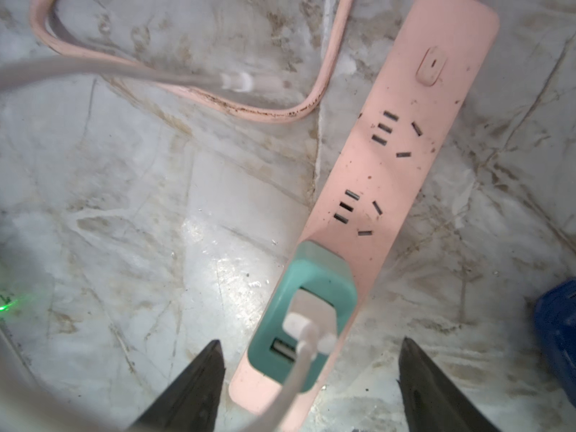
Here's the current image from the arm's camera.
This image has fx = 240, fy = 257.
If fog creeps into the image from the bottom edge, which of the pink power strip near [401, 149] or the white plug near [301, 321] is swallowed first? the white plug
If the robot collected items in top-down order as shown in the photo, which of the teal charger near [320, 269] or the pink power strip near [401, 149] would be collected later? the teal charger
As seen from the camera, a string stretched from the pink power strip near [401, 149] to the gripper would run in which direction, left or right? left
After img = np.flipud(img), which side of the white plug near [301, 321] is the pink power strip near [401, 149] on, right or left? right
